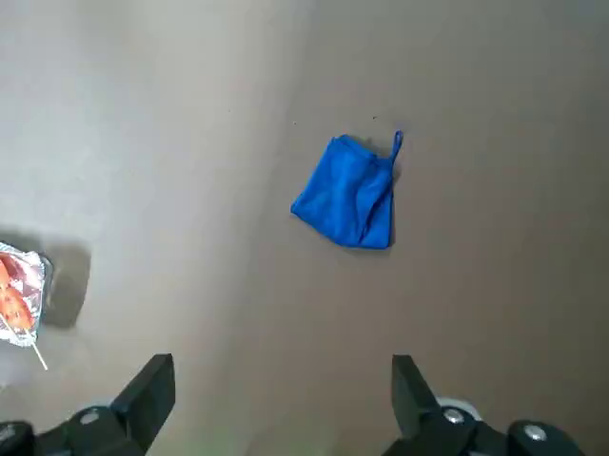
From this vantage point, how far off is point (194, 389)?
0.629 metres
From this vantage point, how far off is the dishcloth @ (346, 194)?
0.568 metres
From this vantage point, how far off is point (376, 95)?
0.559 metres
From this vantage point, how far off is point (70, 305)?
0.604 metres
From this vantage point, how far off is point (349, 277)?
0.602 metres
From this vantage point, how far off is point (105, 332)?
0.611 metres
Estimate depth: point (549, 226).
0.593 metres
